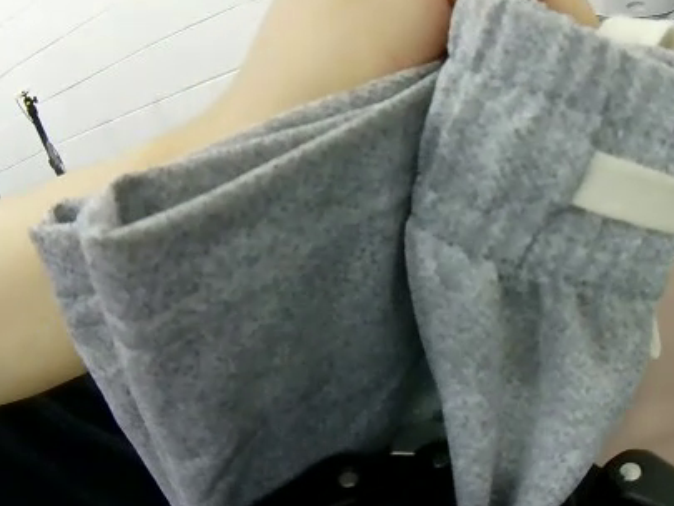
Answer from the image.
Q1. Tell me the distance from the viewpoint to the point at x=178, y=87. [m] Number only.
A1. 1.867

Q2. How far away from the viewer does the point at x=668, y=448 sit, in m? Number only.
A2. 0.494

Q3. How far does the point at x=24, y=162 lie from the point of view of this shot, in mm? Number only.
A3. 2293

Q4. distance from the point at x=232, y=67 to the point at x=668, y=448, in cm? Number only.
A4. 161.5

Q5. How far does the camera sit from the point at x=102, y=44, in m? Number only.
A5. 1.855

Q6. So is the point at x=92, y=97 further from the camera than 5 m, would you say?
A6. no

